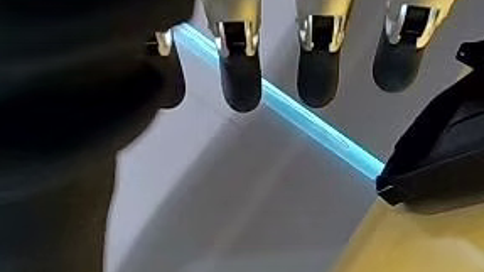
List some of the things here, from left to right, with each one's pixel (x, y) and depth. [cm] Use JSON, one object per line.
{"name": "black plastic part", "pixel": [240, 71], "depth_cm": 17.6}
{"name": "black plastic part", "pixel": [319, 68], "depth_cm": 17.4}

